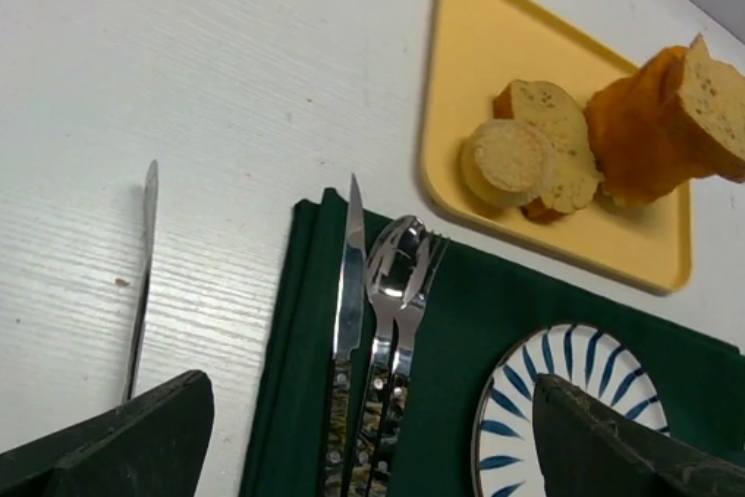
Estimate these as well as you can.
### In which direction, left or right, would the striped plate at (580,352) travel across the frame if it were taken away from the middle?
right

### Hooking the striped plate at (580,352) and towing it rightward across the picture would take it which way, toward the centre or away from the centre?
away from the centre

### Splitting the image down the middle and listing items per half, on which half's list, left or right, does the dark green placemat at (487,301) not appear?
left

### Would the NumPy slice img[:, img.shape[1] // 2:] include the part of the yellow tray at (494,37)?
yes

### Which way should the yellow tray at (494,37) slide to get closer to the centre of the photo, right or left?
left

